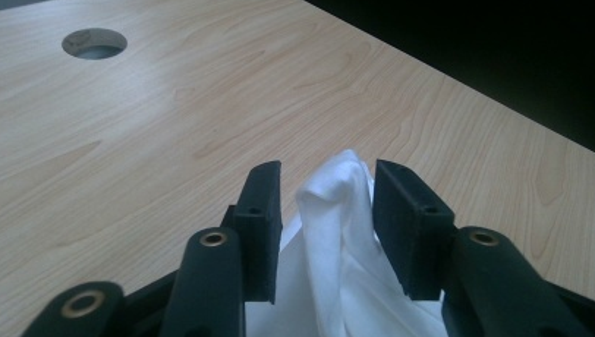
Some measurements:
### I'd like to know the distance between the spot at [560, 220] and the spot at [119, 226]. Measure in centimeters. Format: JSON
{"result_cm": 31.3}

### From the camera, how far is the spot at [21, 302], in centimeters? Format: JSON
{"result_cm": 14.5}

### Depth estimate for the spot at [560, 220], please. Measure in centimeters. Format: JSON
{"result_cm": 24.7}

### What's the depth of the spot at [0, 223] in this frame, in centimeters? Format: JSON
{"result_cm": 16.5}

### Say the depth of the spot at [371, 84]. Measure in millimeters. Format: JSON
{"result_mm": 316}

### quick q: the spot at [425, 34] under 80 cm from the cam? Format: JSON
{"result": true}

